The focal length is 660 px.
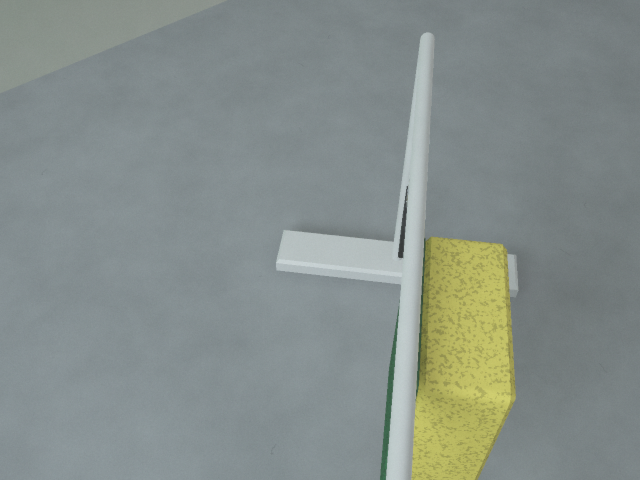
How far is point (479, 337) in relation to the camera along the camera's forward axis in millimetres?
220

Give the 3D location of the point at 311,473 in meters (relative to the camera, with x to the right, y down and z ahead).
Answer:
(-0.005, 0.127, 0.362)

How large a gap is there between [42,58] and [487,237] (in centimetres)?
164.2

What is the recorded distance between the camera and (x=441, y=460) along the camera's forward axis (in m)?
0.244

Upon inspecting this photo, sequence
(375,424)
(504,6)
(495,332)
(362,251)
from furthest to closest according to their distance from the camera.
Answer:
(504,6), (362,251), (375,424), (495,332)

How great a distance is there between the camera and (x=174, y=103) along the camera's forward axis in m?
0.573

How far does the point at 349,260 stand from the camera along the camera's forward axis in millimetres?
444

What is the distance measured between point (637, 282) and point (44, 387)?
15.21 inches

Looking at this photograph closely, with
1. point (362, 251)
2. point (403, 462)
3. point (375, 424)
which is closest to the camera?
point (403, 462)

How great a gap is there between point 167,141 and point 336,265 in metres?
0.194

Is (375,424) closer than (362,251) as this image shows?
Yes

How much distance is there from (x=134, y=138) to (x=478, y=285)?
38.5 cm

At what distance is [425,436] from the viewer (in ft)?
0.759

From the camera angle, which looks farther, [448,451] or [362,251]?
[362,251]

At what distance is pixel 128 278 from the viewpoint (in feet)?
1.473

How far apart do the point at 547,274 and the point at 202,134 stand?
29.0 centimetres

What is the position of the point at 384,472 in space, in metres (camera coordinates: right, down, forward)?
(0.025, 0.091, 0.261)

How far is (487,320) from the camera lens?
0.224 metres

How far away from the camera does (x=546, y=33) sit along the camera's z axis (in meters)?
0.644

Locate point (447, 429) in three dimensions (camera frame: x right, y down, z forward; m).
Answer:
(0.043, 0.064, 0.225)

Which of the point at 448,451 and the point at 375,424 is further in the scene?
the point at 375,424

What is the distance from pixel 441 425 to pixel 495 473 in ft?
0.533

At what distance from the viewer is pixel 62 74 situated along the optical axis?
1.968 feet
